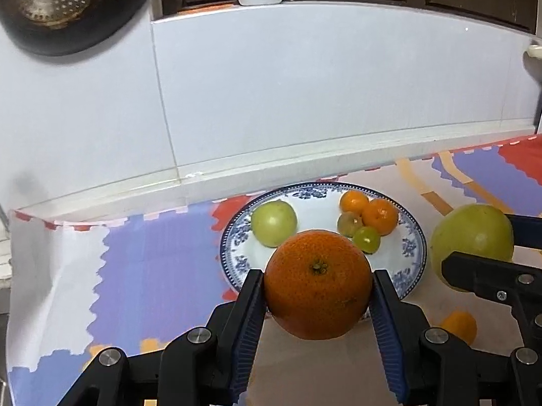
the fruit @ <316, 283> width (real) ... 3.9 centimetres
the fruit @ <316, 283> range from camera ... 10.0 centimetres
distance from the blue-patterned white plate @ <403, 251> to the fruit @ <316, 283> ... 23.3 centimetres
